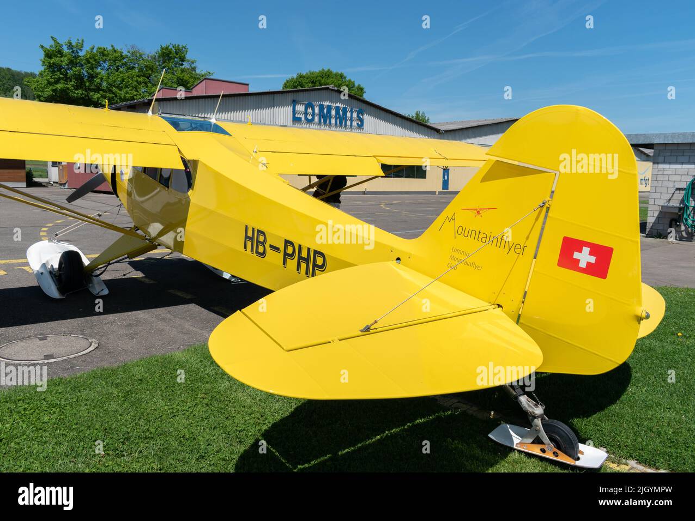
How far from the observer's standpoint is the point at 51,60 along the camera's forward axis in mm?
48752

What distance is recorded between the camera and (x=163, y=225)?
306 inches

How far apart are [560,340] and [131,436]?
3.73 m

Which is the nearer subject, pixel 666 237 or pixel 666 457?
pixel 666 457

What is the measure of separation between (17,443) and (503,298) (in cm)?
425

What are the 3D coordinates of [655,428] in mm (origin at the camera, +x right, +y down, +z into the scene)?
(3037, 1658, 4742)

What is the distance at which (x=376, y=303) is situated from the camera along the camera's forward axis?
3585mm

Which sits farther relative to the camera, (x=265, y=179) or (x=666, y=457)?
(x=265, y=179)

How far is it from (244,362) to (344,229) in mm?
2612

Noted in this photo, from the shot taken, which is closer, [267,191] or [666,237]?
[267,191]

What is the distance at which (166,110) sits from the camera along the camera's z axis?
1098 inches

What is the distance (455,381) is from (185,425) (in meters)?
2.86

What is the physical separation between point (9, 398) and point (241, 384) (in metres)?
2.26

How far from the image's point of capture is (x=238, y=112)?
3132cm

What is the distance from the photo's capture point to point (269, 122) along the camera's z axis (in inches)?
1298

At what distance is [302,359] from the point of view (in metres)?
2.85

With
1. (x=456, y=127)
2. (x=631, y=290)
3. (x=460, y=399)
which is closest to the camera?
(x=631, y=290)

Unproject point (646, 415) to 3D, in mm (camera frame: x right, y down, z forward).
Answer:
(3103, 1611, 4996)

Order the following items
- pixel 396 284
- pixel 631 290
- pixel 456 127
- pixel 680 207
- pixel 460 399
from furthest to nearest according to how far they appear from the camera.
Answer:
pixel 456 127 → pixel 680 207 → pixel 460 399 → pixel 396 284 → pixel 631 290

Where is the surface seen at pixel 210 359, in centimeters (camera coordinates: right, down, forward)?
(-172, 125, 599)

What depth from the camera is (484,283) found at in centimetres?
390

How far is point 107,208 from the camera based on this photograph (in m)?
21.8

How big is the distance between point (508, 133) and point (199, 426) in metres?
3.77
